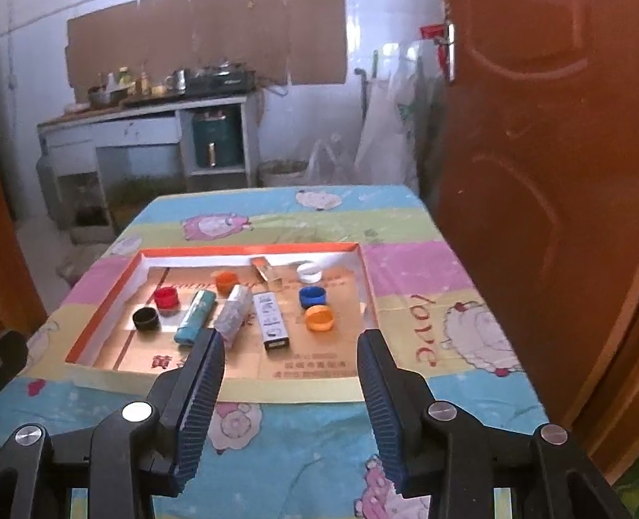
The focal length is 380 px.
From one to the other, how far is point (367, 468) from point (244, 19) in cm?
224.5

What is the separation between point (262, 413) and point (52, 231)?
253.6 centimetres

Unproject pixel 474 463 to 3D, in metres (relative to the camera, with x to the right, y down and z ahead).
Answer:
(0.032, 0.041, 0.065)

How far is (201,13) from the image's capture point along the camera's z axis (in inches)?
70.84

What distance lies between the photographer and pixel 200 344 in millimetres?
109

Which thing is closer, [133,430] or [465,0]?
[133,430]

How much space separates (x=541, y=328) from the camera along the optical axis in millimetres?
663

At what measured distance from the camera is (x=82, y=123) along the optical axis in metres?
1.593

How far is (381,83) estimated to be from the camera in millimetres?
1615

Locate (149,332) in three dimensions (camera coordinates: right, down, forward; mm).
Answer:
(-185, 82, 383)

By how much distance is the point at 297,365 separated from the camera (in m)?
0.348

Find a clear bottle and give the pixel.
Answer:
(234, 315)

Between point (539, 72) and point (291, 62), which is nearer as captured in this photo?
point (539, 72)

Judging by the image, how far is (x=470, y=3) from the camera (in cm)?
76.1

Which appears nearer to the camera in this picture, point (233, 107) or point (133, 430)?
point (133, 430)

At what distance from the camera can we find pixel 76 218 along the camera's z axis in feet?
6.405

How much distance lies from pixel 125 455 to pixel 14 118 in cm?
309.8

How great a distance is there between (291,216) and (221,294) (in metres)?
0.235
